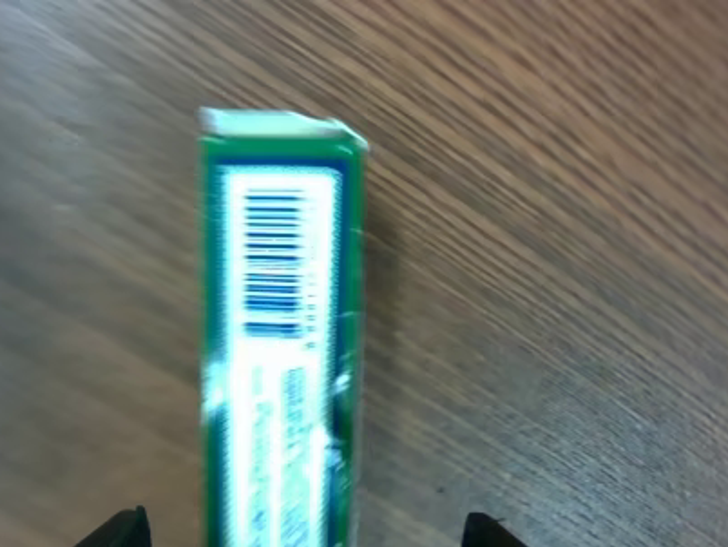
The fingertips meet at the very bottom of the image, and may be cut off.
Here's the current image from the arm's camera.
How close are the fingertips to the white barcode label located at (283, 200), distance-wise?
54 millimetres
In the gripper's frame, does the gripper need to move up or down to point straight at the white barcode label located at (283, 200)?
up
